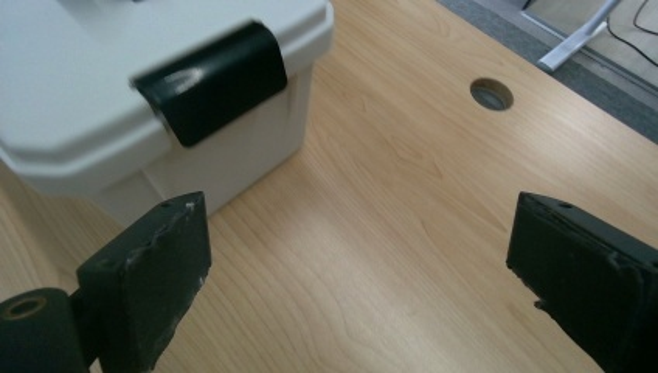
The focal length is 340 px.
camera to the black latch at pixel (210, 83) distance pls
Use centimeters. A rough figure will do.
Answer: 16 centimeters
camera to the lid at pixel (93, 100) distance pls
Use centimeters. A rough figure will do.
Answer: 14 centimeters
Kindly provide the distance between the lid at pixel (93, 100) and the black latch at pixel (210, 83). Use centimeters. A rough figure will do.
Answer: 5 centimeters
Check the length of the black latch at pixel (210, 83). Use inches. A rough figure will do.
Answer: 3 inches
